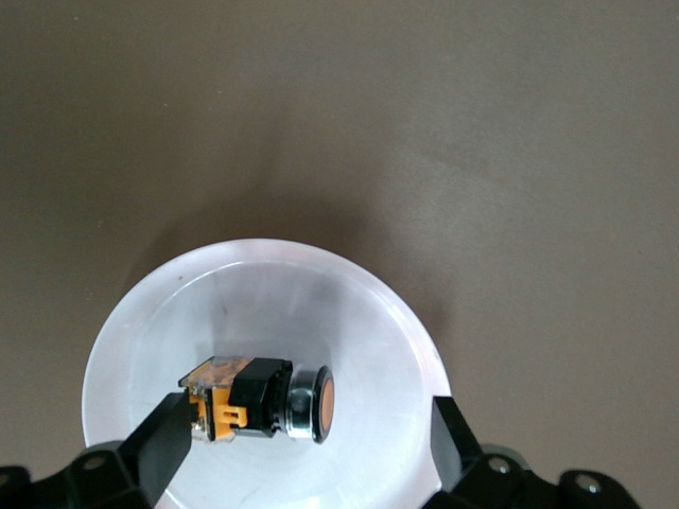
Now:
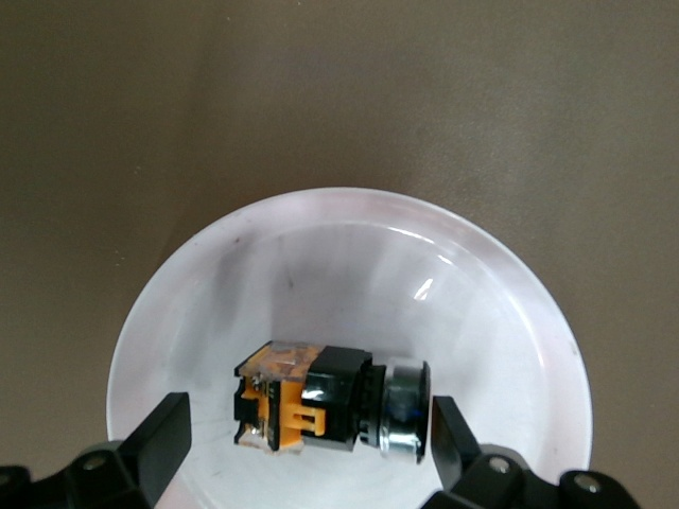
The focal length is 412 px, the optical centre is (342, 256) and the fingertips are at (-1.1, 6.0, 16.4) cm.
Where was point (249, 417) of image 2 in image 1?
[193, 417]
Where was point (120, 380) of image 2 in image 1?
[92, 389]
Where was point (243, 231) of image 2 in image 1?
[184, 271]
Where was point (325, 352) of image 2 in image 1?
[251, 363]
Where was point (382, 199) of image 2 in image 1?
[291, 246]
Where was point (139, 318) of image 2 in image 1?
[104, 342]
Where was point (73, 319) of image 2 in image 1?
[52, 343]
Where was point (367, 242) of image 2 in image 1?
[283, 276]
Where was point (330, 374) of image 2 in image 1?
[249, 381]
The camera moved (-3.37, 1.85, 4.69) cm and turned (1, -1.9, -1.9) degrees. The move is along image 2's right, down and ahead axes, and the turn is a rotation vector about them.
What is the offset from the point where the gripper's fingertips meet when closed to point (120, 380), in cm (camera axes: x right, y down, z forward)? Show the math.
In image 1: (92, 389)
Lens distortion: small, but the point shifts too little to triangulate reliably
Depth ~ 16.6 cm
Right of the camera = (x - centre x) * depth / focal length = (120 - 342) * 16.6 / 412 = -8.9 cm
Down from the camera = (y - centre y) * depth / focal length = (380 - 256) * 16.6 / 412 = 5.0 cm
From the fingertips = (right, down, depth) - fingertips = (-8.9, 5.0, 16.6) - (-1.1, 6.0, 16.4) = (-7.8, -1.0, 0.2) cm
Is that point where the fingertips would close? no
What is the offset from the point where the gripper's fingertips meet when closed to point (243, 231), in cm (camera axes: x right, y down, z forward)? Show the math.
In image 1: (184, 271)
Lens distortion: small
Corrected for the turn = (184, 271) rotated by (-1, 1.9, 1.9) degrees = (199, 273)
Shift in x = 199 - 243 = -44 px
Pixels from centre = 199 - 342 = -143 px
Depth = (focal length * move right - pixels from centre * move ahead) / shift = (412 * (-3.37) - (-143) * 4.69) / (-44) = (-1388.44 - (-670.67)) / (-44) = -717.77 / (-44) = 16.3 cm
Right of the camera = (x - centre x) * depth / focal length = (243 - 342) * 16.3 / 412 = -3.9 cm
Down from the camera = (y - centre y) * depth / focal length = (231 - 256) * 16.3 / 412 = -1.0 cm
From the fingertips = (right, down, depth) - fingertips = (-3.9, -1.0, 16.3) - (-1.1, 6.0, 16.4) = (-2.8, -7.0, -0.1) cm
Is that point where the fingertips would close? no
